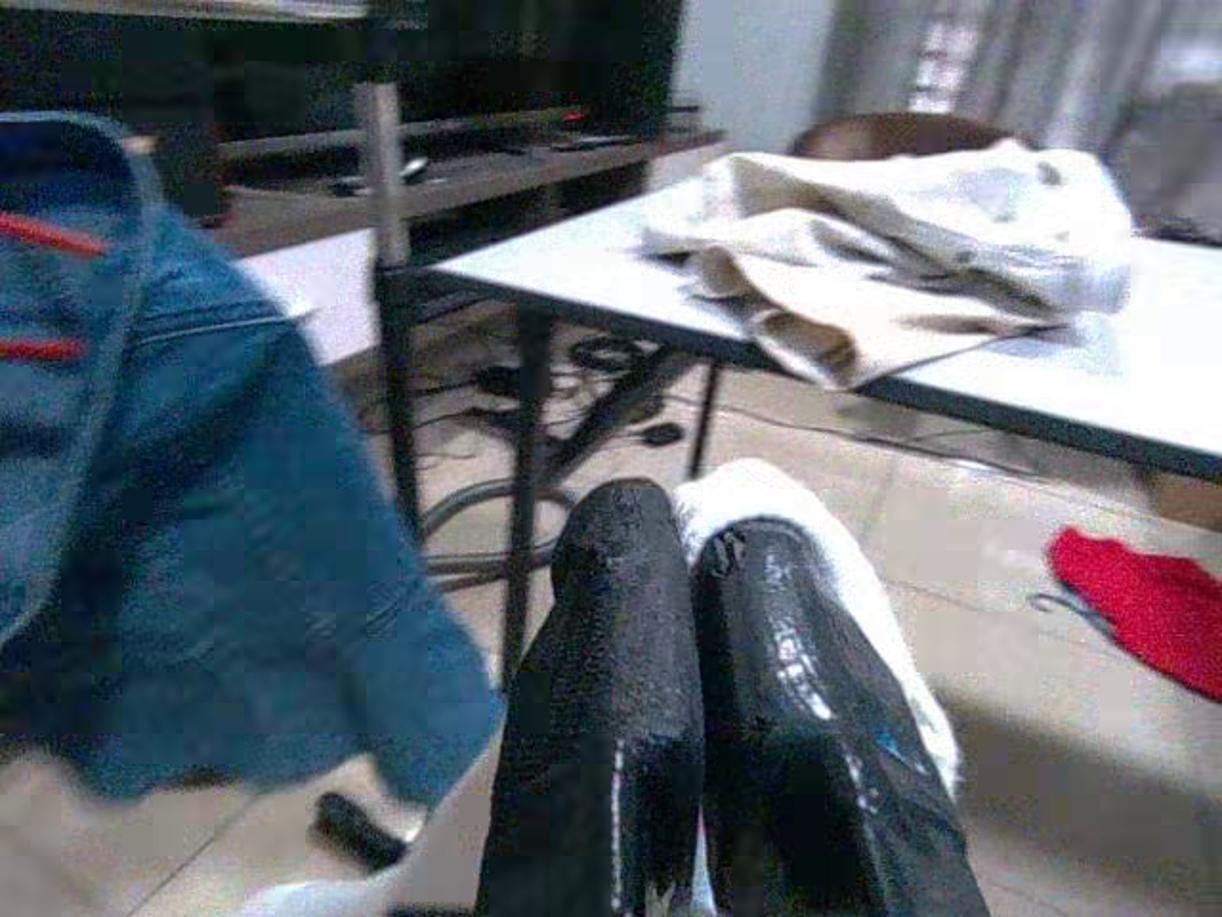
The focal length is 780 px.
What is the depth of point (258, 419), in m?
0.31
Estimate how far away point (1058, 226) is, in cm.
58.0
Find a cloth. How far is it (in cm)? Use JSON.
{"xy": [871, 268], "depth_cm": 63.1}
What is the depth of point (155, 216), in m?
0.27
